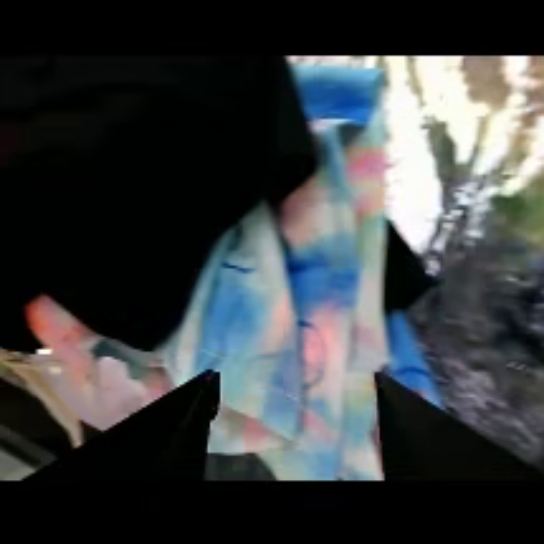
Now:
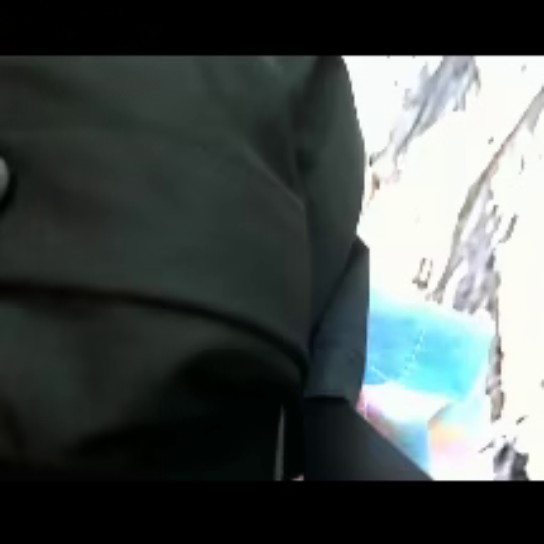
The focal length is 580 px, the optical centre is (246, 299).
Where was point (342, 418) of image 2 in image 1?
on the gripper
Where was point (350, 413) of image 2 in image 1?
on the gripper
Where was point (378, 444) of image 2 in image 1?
on the gripper
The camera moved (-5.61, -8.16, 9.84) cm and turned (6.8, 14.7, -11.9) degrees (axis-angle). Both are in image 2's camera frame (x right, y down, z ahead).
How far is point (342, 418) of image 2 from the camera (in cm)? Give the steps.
Match in image 1: it moves with the camera, so can't triangulate
Depth ~ 12.9 cm
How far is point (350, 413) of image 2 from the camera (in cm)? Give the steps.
Match in image 1: it moves with the camera, so can't triangulate
Depth ~ 13.2 cm
